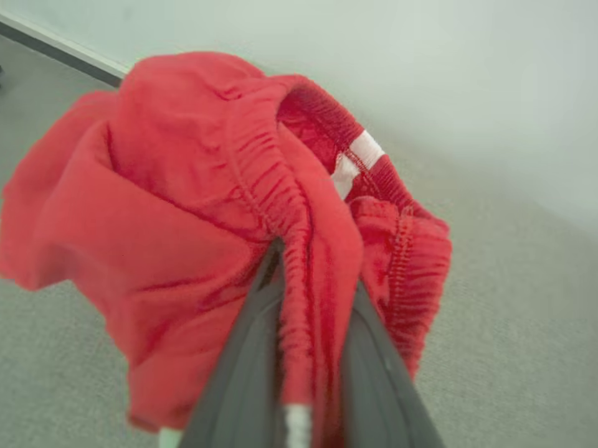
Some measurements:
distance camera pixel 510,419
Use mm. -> It's about 203 mm away.
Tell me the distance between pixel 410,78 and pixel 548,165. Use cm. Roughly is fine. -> About 25 cm, straight-line.
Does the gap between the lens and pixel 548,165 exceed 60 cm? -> Nope.
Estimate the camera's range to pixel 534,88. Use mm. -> I'd estimate 382 mm.
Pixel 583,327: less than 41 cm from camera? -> Yep.
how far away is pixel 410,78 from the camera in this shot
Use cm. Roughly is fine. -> The camera is 42 cm from pixel 410,78.
